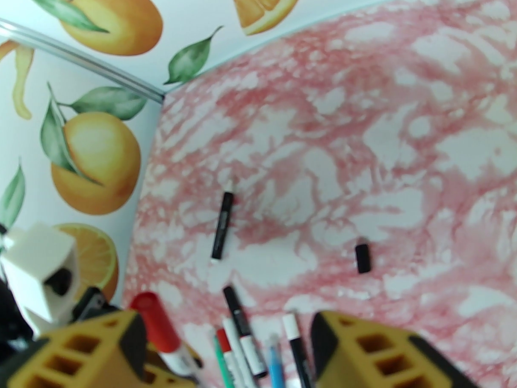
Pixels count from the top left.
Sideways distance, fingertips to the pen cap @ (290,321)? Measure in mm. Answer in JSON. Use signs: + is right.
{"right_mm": 70}
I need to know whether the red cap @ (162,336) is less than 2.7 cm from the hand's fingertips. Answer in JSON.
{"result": false}
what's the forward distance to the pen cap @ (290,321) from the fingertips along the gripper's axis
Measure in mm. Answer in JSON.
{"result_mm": 141}
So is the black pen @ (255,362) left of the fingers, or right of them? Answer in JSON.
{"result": "right"}
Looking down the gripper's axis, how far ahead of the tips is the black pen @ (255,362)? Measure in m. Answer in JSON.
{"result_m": 0.120}
